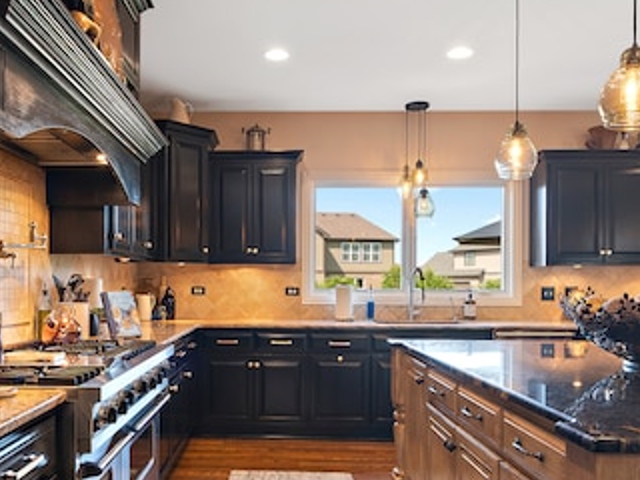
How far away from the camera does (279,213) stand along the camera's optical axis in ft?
17.6

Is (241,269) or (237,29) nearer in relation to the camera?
(237,29)

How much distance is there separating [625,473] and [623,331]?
72cm

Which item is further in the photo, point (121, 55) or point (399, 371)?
point (399, 371)

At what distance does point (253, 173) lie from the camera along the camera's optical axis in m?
5.34

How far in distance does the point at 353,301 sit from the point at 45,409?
4181 millimetres

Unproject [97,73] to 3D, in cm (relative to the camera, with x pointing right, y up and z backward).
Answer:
(-81, 60, -221)

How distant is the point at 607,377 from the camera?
2.17 metres

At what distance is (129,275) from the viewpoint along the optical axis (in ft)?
16.9

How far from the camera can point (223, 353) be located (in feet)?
16.0

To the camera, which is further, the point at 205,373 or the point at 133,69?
the point at 205,373

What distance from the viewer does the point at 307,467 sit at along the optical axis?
4.09 metres

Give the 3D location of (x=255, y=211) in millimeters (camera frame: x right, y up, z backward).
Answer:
(-577, 244, -5340)

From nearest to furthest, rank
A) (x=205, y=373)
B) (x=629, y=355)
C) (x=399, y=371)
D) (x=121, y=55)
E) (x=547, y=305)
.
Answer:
(x=629, y=355)
(x=121, y=55)
(x=399, y=371)
(x=205, y=373)
(x=547, y=305)

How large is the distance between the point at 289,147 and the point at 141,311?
204 centimetres

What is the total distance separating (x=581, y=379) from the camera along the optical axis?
7.04 feet

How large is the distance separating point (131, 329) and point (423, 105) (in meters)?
3.25

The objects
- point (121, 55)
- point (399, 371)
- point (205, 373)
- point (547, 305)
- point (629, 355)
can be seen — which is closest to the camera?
point (629, 355)

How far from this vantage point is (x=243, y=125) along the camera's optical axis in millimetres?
5712

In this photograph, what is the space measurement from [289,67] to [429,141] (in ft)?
5.78

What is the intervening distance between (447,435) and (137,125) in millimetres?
1976

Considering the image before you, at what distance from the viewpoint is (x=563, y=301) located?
2288mm

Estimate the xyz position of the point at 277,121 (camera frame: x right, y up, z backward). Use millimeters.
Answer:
(-415, 1082, -5738)
